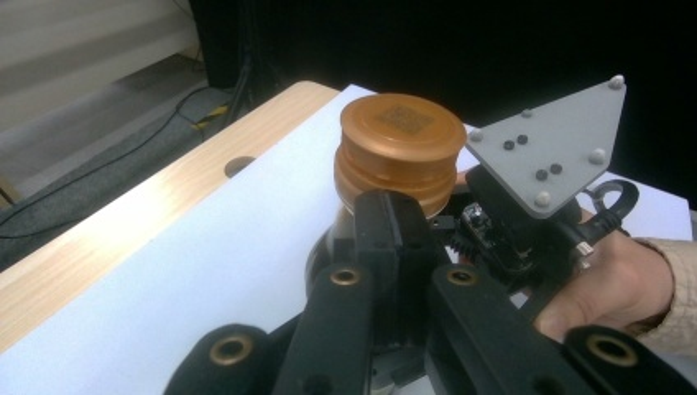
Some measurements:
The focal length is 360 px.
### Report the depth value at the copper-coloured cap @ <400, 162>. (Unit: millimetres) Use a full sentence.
The z-distance from the camera to the copper-coloured cap @ <400, 162> is 100 mm.

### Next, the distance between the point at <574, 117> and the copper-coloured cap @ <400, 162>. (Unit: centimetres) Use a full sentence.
The distance separating the point at <574, 117> and the copper-coloured cap @ <400, 162> is roughly 10.5 cm.

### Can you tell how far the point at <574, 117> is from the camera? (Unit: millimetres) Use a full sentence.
The point at <574, 117> appears at a camera distance of 156 mm.

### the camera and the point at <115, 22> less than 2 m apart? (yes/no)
Yes

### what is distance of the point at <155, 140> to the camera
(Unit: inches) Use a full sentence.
From where the picture was taken, the point at <155, 140> is about 60.5 in away.

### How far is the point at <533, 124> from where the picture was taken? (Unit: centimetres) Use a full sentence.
From the viewpoint of this photo, the point at <533, 124> is 15.8 cm away.

